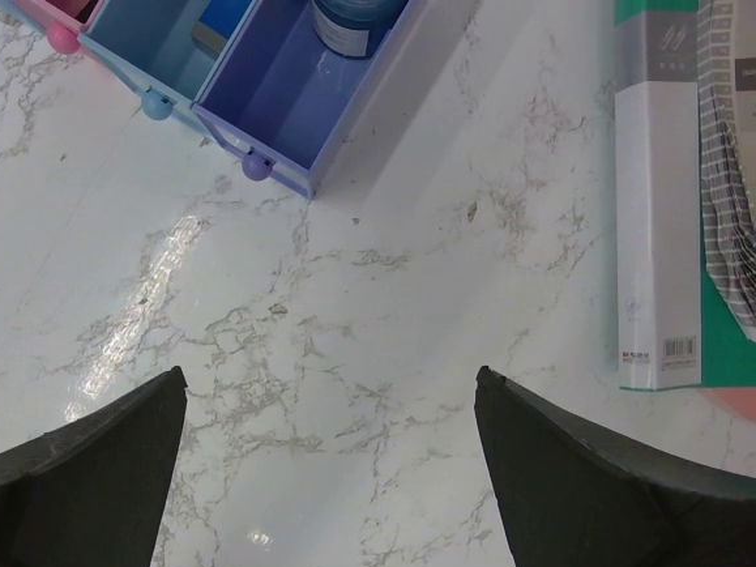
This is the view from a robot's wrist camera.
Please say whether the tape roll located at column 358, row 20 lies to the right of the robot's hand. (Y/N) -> Y
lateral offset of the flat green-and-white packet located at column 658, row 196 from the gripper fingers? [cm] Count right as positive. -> +20.0
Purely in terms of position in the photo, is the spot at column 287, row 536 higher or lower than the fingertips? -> lower
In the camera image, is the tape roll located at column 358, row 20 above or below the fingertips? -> above
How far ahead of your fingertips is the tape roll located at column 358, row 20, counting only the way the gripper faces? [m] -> 0.239
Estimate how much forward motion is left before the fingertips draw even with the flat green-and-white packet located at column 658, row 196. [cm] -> 17.3
